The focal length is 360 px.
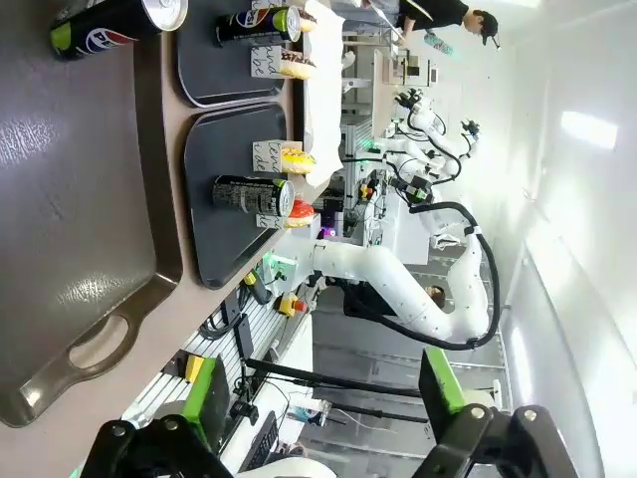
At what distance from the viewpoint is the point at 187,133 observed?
0.433 metres

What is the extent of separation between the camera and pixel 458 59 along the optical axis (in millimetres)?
3860

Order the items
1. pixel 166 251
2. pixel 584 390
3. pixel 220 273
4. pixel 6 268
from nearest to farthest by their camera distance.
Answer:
pixel 6 268 < pixel 166 251 < pixel 220 273 < pixel 584 390

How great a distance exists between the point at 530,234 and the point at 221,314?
3474 millimetres

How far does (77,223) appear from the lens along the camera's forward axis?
0.285 meters

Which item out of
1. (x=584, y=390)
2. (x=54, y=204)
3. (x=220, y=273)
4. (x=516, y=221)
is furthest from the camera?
(x=516, y=221)

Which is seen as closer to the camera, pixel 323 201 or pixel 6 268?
pixel 6 268

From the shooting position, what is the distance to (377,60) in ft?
7.719

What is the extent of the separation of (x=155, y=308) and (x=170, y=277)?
0.157 feet

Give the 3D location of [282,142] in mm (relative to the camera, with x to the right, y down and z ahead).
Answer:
(-64, -179, 623)

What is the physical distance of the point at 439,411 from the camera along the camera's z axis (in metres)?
0.116

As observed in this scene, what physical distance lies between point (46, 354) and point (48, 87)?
0.779 feet

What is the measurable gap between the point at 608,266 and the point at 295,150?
2.410 metres

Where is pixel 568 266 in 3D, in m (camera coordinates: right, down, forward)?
(2.066, 0.188, 2.471)

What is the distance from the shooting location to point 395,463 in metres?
2.791

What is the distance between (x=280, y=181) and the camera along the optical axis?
0.477 metres

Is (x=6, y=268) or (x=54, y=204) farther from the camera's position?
(x=54, y=204)

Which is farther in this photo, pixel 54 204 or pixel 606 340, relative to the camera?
pixel 606 340

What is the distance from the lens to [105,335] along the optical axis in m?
0.325

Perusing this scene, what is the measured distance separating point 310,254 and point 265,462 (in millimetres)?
741

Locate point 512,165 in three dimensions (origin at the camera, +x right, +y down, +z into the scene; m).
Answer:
(2.363, -0.947, 3.896)

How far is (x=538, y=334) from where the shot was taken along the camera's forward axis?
2891 mm

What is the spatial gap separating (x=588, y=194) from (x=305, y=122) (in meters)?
2.552
